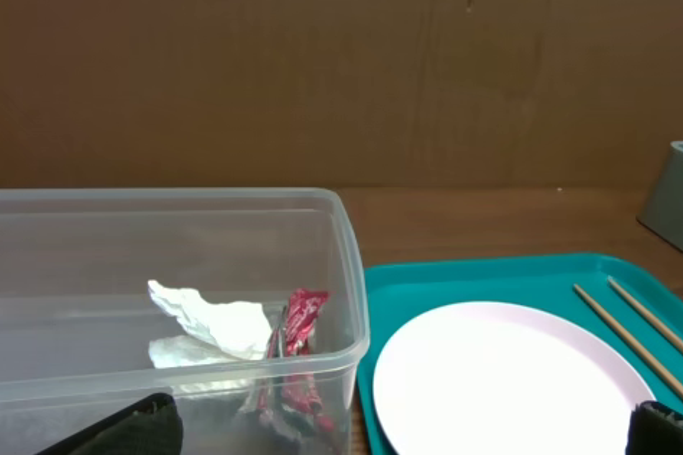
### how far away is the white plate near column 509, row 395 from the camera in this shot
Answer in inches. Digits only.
12.5

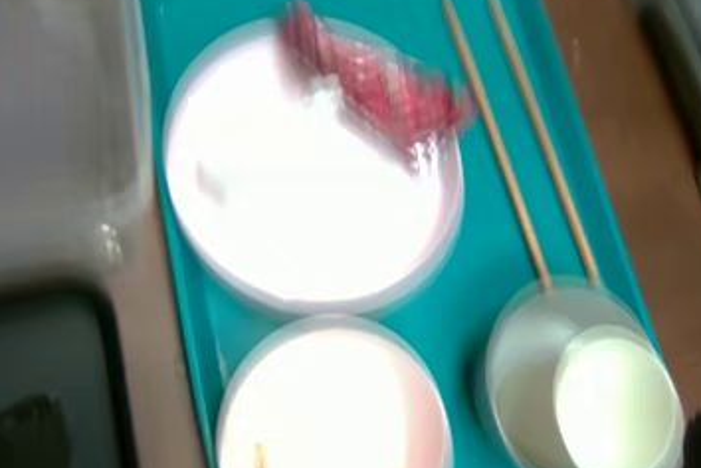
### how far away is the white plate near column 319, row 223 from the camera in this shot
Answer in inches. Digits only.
15.7

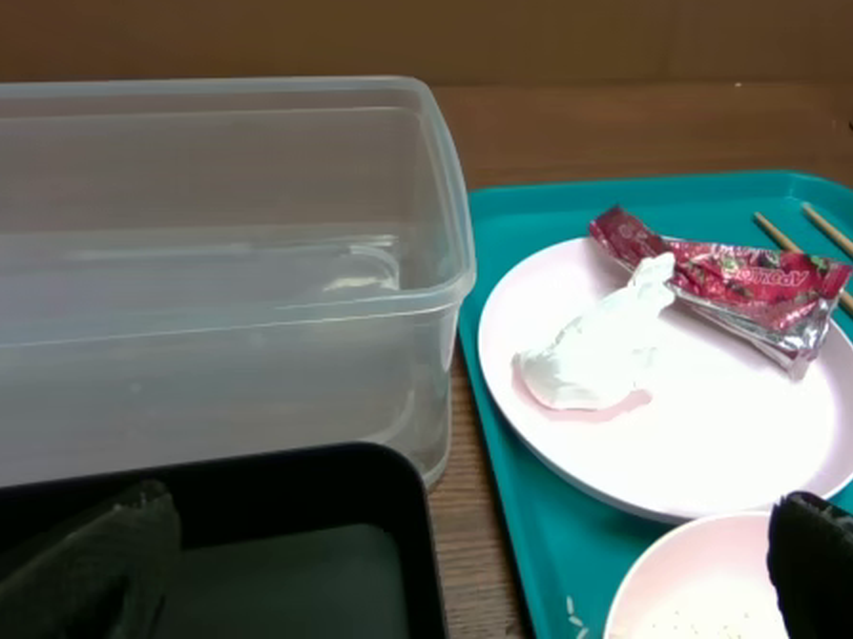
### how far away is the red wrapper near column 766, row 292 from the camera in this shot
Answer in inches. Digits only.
12.3

